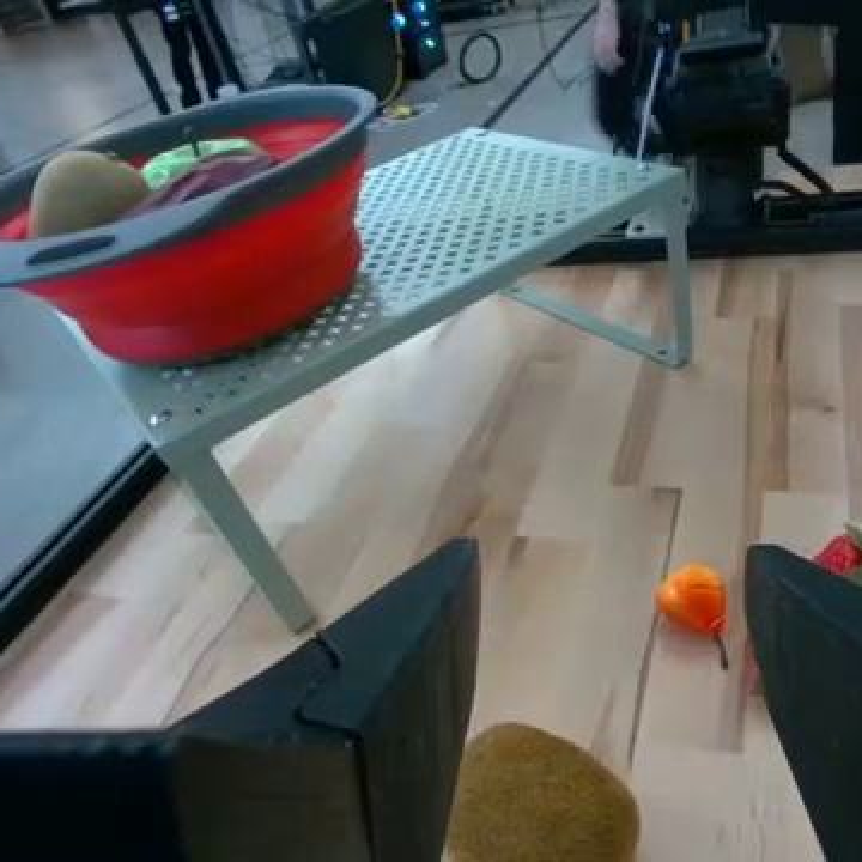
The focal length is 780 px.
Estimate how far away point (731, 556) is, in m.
0.39
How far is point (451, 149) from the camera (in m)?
0.55
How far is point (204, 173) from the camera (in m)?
0.33
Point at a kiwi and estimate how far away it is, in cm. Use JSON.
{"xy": [92, 187], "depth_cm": 34.4}
